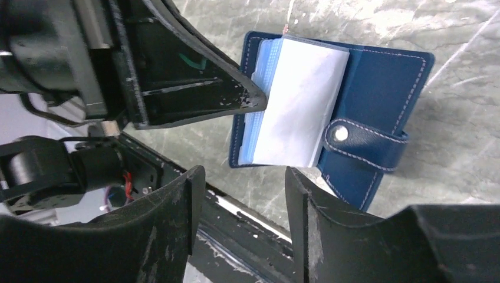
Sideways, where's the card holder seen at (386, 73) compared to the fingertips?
0.080 metres right

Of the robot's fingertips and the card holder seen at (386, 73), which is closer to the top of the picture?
the card holder seen at (386, 73)

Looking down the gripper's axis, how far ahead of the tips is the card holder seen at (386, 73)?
roughly 0.040 metres

